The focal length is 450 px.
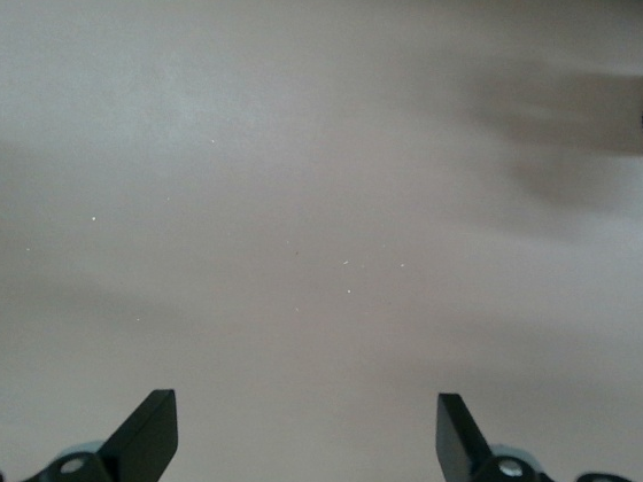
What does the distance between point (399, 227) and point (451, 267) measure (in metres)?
0.087

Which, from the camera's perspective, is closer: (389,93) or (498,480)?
(498,480)

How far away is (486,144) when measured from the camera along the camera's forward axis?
55.1 centimetres

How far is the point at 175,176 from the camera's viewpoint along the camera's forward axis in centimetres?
58.8

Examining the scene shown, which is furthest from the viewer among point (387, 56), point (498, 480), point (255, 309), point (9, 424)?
point (9, 424)

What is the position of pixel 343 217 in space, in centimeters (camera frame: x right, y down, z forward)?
(3.0, -3.0, 57.6)

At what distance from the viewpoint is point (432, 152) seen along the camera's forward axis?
55.8 centimetres

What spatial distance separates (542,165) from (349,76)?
10.57 inches

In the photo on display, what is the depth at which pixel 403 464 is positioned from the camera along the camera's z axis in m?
0.603

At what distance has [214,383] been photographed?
613 mm

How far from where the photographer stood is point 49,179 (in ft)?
1.973

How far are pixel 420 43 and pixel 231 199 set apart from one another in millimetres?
310

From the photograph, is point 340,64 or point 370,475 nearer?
point 340,64

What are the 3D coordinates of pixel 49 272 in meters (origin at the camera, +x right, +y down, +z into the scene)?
(-0.368, 0.043, 0.615)

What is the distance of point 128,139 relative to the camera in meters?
0.587

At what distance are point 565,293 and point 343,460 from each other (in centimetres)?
37.4

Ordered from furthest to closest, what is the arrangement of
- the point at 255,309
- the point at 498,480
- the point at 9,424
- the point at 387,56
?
the point at 9,424
the point at 255,309
the point at 387,56
the point at 498,480

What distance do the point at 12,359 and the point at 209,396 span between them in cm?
28.2

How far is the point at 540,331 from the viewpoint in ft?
1.869

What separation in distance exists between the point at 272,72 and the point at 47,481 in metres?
0.534

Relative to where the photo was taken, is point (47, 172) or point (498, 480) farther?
point (47, 172)

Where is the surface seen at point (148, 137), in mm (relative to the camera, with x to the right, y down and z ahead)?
(-224, -135, 585)

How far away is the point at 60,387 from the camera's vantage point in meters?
0.632
